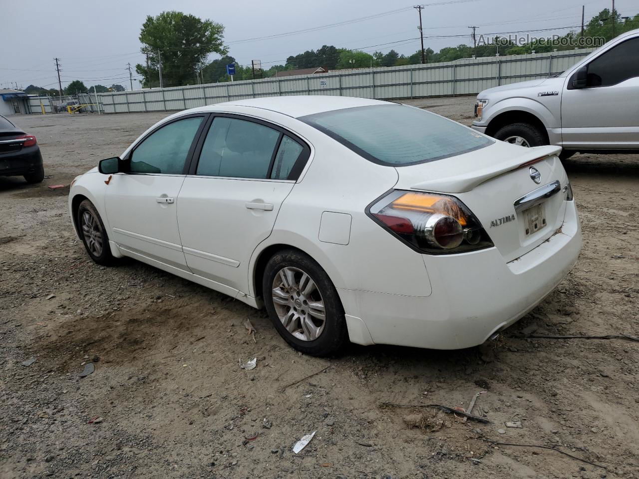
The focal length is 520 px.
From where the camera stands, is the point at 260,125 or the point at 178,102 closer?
the point at 260,125

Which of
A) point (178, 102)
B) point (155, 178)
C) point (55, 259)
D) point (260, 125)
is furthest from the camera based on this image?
point (178, 102)

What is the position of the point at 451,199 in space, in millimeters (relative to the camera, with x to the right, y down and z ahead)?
(648, -195, 2545)

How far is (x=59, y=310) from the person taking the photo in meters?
4.27

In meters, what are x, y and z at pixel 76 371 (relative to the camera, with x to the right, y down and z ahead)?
(-1.55, 0.85, 3.31)

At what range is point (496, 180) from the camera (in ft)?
9.00

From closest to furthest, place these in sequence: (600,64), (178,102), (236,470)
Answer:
(236,470)
(600,64)
(178,102)

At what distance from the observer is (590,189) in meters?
7.00

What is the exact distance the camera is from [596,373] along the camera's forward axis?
2.86 meters

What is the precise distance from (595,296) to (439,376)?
1.63 metres

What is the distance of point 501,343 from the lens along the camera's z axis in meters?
3.22

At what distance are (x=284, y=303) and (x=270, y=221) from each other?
0.52 m

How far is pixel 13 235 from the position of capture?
262 inches

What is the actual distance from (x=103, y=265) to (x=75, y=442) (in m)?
2.87

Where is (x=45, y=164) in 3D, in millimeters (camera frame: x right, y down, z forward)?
(-7168, -1963, 13547)

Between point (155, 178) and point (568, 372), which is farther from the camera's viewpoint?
point (155, 178)

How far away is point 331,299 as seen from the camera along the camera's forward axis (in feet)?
9.46

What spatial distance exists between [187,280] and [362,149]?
89.1 inches

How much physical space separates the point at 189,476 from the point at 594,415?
76.2 inches

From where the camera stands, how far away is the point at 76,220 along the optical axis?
17.6 feet

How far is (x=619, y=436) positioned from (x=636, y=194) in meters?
5.17

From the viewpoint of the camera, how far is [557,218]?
10.5 feet

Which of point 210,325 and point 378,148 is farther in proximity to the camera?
point 210,325
